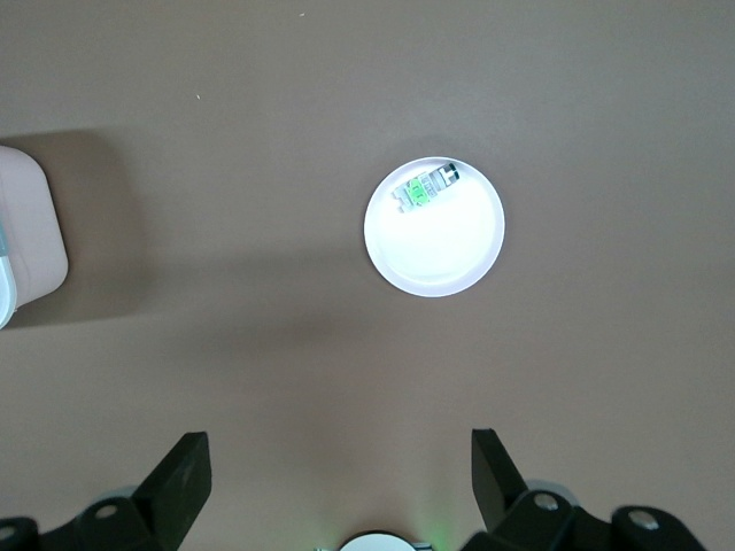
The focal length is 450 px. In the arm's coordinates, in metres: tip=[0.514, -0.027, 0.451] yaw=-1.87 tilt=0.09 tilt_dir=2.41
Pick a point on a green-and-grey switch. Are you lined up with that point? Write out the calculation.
Green-and-grey switch: pixel (425, 189)
Spot straight below the gripper: (371, 256)
Gap right in the image: about 0.071 m
Gap up in the image: about 0.087 m
Image right, in the arm's axes = (cos(yaw), sin(yaw)) = (cos(-1.87), sin(-1.87)) = (-0.295, -0.956)
Image up, in the arm's axes = (-sin(yaw), cos(yaw)) = (0.956, -0.295)
Move = gap right * image right + gap up * image up = 0.071 * (-0.295, -0.956) + 0.087 * (0.956, -0.295) = (0.062, -0.094) m
Goal = tip + move = (0.514, -0.027) + (0.062, -0.094) = (0.576, -0.121) m
Distance to move = sqrt(0.062^2 + (-0.094)^2) = 0.113 m
Lined up (within 0.02 m)? 0.113 >= 0.02, so no
